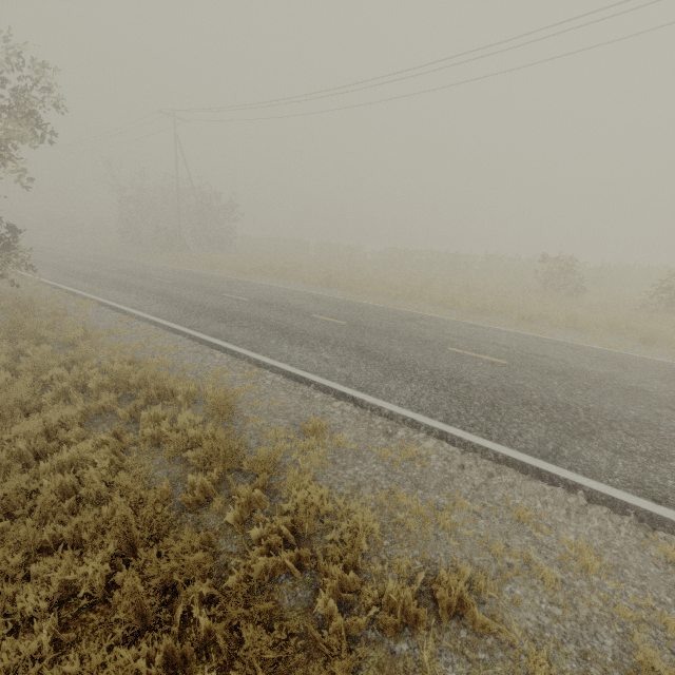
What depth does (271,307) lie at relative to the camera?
1300cm

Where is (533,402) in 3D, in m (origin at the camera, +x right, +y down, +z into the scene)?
(3.90, 1.29, 6.72)

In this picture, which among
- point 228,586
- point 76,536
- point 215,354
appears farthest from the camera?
point 215,354

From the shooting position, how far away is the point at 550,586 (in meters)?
3.54

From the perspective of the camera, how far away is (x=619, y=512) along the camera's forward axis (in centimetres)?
444

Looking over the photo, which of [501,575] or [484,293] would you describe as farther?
[484,293]

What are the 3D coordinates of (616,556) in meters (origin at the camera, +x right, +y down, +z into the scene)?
(3.22, 2.52, 3.89)

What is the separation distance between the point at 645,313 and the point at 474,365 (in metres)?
11.2

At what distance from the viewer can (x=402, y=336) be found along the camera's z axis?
10172 mm

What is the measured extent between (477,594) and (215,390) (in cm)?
520

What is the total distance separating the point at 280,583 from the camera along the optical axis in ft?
11.6

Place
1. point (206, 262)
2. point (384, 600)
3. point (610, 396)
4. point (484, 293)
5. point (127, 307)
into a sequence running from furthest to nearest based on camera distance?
point (206, 262), point (484, 293), point (127, 307), point (610, 396), point (384, 600)

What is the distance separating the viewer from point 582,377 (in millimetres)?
7871

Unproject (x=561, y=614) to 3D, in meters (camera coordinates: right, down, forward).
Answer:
(2.19, 2.70, 3.29)

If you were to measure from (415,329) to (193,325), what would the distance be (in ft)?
23.5

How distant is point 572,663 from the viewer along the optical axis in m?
2.92

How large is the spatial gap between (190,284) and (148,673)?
16189 mm

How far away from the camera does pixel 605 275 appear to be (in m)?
21.1

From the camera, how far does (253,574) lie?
3154 mm

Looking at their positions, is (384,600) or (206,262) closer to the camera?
(384,600)

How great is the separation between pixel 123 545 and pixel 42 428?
3375 mm

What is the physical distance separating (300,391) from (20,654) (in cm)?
504

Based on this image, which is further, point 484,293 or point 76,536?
point 484,293
